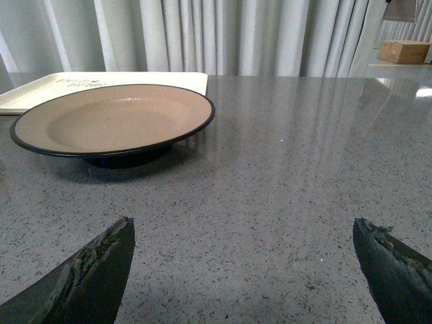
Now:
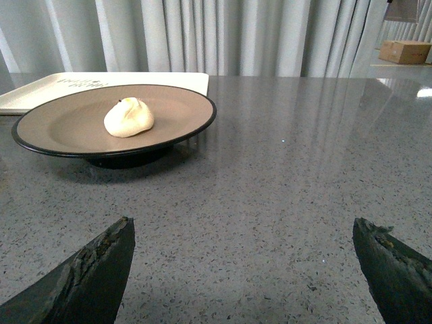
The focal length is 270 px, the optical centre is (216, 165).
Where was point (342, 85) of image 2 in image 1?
[341, 84]
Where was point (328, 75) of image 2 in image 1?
[327, 75]
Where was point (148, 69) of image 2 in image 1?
[147, 69]
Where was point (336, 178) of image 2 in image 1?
[334, 177]
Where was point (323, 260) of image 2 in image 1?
[321, 260]
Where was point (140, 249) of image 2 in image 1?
[139, 248]
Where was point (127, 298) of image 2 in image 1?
[126, 297]
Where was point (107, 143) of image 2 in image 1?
[106, 143]
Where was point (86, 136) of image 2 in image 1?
[85, 135]
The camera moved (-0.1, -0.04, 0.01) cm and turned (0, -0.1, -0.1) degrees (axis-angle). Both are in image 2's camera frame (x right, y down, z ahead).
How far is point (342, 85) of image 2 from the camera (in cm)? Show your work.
In image 1: (341, 84)
Lens distortion: small
With the camera's turn undone = (341, 84) rotated by (0, 0.1, 0.1) degrees = (342, 84)
Parallax in y = 84 - 85 = -1 px, too small to triangulate
Depth by eye ≈ 64.1 cm
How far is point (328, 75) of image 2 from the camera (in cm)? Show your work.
In image 1: (327, 75)
Lens distortion: small
With the camera's turn undone = (327, 75) rotated by (0, 0.1, 0.1) degrees = (328, 75)
Parallax in x = 328 - 328 = 0 px, too small to triangulate
Depth by eye ≈ 69.5 cm
